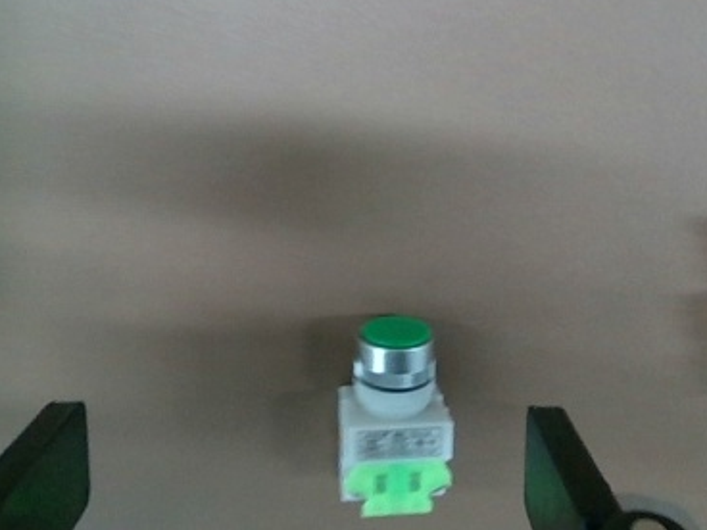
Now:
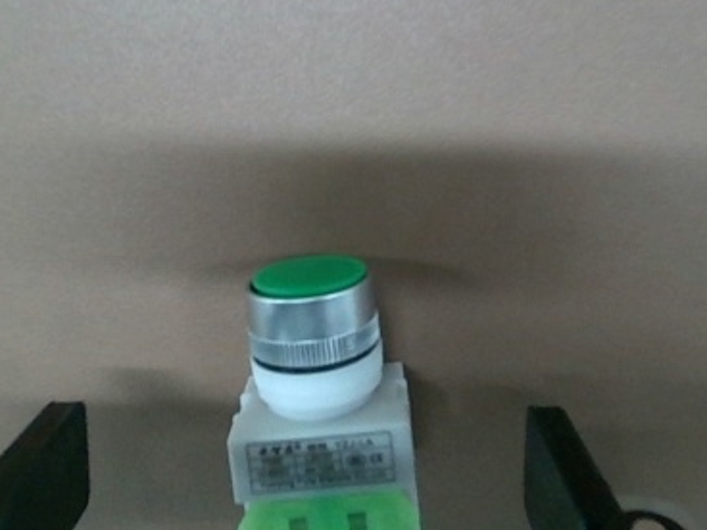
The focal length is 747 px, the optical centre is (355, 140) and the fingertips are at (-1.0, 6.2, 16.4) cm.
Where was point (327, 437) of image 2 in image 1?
[404, 429]
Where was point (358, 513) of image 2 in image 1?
[416, 473]
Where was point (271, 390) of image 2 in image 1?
[370, 400]
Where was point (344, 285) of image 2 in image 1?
[419, 343]
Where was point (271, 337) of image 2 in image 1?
[373, 368]
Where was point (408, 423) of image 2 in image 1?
[451, 423]
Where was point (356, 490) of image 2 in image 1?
[416, 460]
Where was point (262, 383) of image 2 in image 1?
[363, 394]
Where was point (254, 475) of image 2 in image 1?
[359, 449]
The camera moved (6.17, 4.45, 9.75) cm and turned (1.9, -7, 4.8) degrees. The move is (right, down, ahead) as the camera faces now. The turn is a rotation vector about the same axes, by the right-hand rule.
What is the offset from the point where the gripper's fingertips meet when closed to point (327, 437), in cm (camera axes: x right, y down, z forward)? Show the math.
Match in image 1: (404, 429)
Lens distortion: small
Corrected for the turn = (404, 429) rotated by (-1.9, 7, -4.8) degrees = (524, 454)
Disparity in x = 524 − 327 = 197 px
Pixels from centre = 524 − 355 = 169 px
Depth = (focal length × move right − pixels from centre × move ahead) ÷ disparity = (747 × 6.17 − 169 × 9.75) ÷ 197 = (4608.99 − 1647.75) ÷ 197 = 2961.24 ÷ 197 = 15.0 cm
Right of the camera = (x − centre x) × depth ÷ focal length = (327 − 355) × 15.0 ÷ 747 = -0.6 cm
Down from the camera = (y − centre y) × depth ÷ focal length = (437 − 140) × 15.0 ÷ 747 = 6.0 cm
From the fingertips = (right, down, depth) − fingertips = (-0.6, 6.0, 15.0) − (-1.0, 6.2, 16.4) = (0.4, -0.2, -1.4) cm
Would closing now pinch that exact spot? yes
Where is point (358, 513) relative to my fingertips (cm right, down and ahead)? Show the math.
Match in image 1: (416, 473)
Lens distortion: small
Corrected for the turn = (416, 473) rotated by (-1.9, 7, -4.8) degrees = (541, 500)
Disparity in x = 541 − 358 = 183 px
Pixels from centre = 541 − 355 = 186 px
Depth = (focal length × move right − pixels from centre × move ahead) ÷ disparity = (747 × 6.17 − 186 × 9.75) ÷ 183 = (4608.99 − 1813.5) ÷ 183 = 2795.49 ÷ 183 = 15.3 cm
Right of the camera = (x − centre x) × depth ÷ focal length = (358 − 355) × 15.3 ÷ 747 = 0.1 cm
Down from the camera = (y − centre y) × depth ÷ focal length = (513 − 140) × 15.3 ÷ 747 = 7.6 cm
From the fingertips = (right, down, depth) − fingertips = (0.1, 7.6, 15.3) − (-1.0, 6.2, 16.4) = (1.1, 1.4, -1.1) cm
Would closing now pinch that exact spot? maybe
